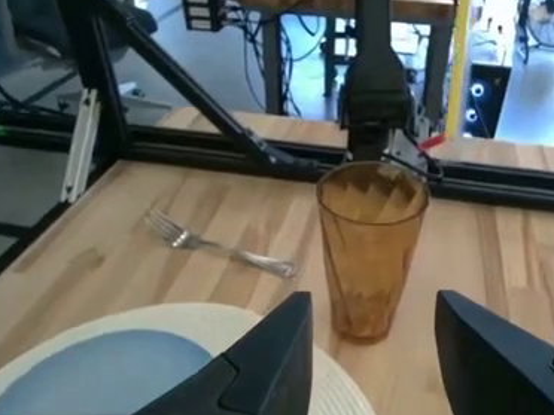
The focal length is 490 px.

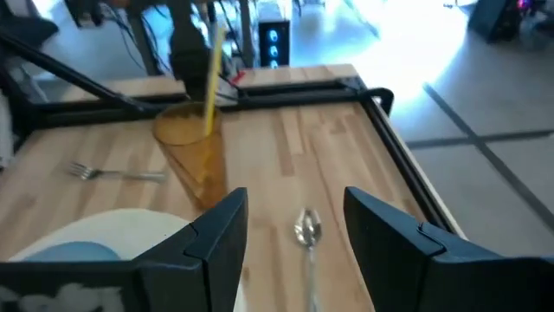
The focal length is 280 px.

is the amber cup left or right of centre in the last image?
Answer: Left
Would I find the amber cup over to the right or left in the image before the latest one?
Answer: Right
